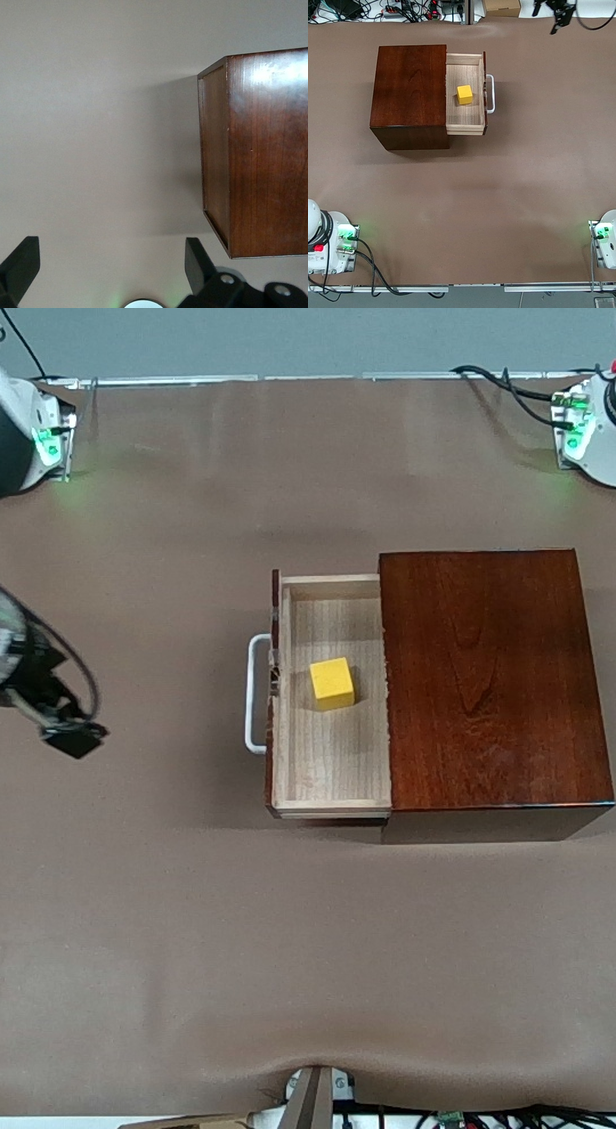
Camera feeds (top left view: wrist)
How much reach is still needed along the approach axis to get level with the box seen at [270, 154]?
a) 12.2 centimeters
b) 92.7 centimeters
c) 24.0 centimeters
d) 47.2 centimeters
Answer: c
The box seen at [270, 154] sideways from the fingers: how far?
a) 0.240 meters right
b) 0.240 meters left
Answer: a
